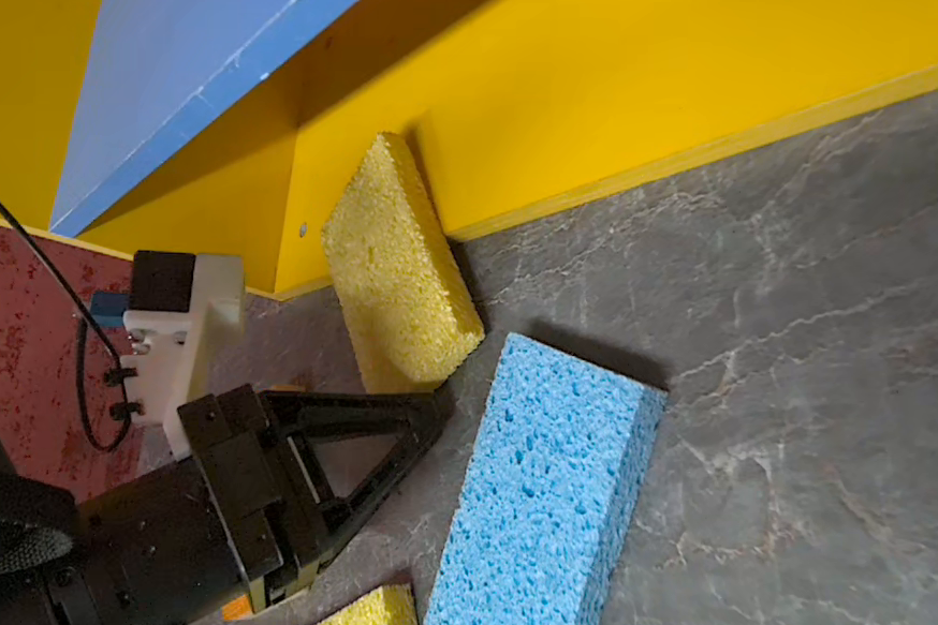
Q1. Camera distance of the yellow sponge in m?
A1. 0.352 m

